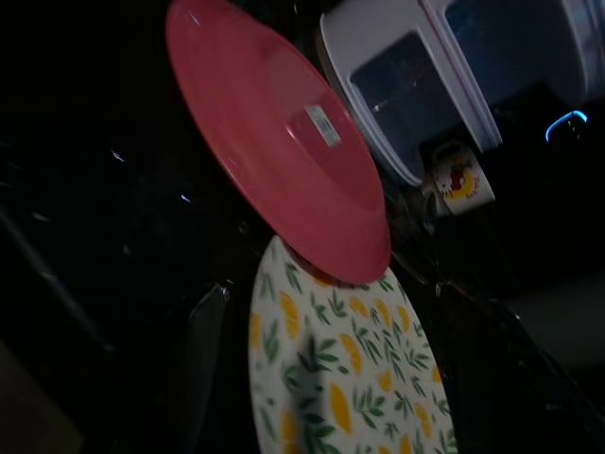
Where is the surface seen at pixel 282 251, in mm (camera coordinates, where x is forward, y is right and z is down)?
(184, -10, 12)

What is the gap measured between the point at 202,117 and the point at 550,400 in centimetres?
16.9

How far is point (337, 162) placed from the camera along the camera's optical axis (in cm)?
28.6

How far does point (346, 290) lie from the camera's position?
22.5cm

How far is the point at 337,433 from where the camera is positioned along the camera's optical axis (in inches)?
6.43

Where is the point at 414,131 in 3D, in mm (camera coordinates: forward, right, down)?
(462, 132, -112)

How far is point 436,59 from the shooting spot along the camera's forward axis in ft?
1.19

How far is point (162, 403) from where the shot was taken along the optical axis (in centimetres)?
6.7

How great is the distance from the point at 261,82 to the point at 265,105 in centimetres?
2.1

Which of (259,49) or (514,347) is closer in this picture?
(514,347)

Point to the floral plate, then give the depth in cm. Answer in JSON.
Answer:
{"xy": [337, 375], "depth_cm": 18.3}

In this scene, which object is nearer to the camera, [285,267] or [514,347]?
[514,347]

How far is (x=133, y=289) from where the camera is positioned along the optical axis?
4.97 inches

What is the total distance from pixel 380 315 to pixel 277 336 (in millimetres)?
111

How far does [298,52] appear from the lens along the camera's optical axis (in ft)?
1.04

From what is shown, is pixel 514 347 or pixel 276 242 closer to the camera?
pixel 514 347

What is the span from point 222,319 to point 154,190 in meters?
0.07

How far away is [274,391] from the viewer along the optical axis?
14.3cm
